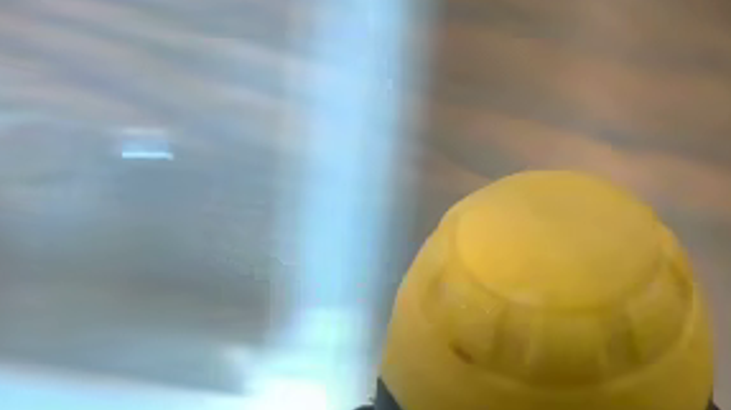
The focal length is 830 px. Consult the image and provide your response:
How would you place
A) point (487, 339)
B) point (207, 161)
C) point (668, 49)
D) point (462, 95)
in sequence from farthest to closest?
point (207, 161), point (462, 95), point (668, 49), point (487, 339)

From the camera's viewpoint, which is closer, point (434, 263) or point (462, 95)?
point (434, 263)

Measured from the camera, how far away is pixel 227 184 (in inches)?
11.01

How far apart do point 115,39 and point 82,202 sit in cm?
5.5

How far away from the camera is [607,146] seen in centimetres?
24.2

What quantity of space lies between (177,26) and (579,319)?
0.238m

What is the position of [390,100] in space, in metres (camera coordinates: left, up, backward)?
(-0.009, 0.033, -0.261)

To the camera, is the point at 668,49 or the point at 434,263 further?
the point at 668,49

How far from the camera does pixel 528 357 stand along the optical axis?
0.221ft

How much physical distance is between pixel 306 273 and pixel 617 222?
0.205 m

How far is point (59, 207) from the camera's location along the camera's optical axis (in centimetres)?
29.9

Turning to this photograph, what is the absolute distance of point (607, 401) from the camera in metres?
0.067

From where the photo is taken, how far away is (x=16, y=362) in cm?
30.7

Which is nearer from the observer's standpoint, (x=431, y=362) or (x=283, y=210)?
(x=431, y=362)

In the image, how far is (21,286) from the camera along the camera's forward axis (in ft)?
0.999

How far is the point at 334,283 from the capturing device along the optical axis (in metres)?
0.270

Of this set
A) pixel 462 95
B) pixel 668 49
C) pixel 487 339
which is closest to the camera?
pixel 487 339

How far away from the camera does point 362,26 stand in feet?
0.860

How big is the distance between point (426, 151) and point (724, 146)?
0.091 meters

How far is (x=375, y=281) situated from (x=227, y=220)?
0.173 ft

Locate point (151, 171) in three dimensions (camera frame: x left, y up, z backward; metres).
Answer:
(0.068, 0.011, -0.287)

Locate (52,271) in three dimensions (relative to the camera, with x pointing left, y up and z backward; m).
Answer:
(0.102, -0.022, -0.301)

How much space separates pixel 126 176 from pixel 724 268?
0.194 meters
